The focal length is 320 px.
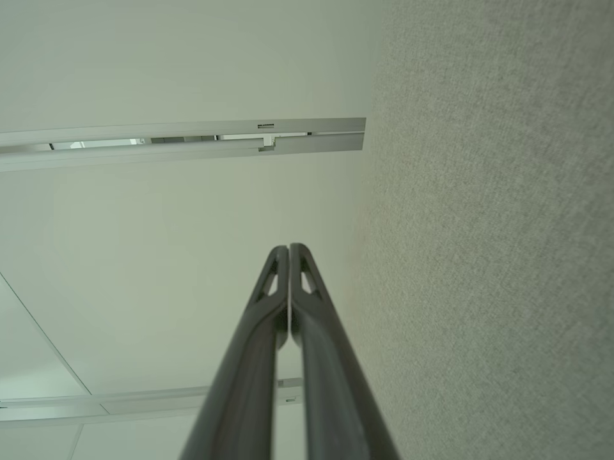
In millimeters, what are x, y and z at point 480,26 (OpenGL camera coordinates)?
(96, 113, -179)

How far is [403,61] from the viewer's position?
0.903 ft

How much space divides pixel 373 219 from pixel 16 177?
0.80m

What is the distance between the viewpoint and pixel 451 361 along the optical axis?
22.9 cm

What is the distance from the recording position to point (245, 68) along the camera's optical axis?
61.7 cm

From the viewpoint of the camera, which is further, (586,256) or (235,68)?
(235,68)

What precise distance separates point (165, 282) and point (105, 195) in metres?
0.30

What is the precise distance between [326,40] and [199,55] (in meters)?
0.25

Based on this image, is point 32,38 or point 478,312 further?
point 32,38

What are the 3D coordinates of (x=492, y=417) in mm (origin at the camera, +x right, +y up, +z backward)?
(109, -111, -193)

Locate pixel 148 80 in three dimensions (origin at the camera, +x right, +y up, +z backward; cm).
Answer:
(-31.7, 30.2, -60.2)

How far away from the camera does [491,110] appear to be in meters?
0.18

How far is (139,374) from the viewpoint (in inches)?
43.74

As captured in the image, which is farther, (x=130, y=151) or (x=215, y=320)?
(x=215, y=320)

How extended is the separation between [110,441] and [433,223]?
143.4 cm

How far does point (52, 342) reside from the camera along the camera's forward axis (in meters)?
0.95

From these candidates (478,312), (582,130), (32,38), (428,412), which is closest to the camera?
(582,130)

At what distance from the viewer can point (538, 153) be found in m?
0.15

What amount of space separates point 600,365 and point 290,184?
2.235 feet

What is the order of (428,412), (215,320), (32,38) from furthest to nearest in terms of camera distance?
(215,320) → (32,38) → (428,412)

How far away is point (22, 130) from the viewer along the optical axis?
2.017 feet

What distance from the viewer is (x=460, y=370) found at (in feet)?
0.72

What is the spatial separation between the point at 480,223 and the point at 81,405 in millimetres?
1533
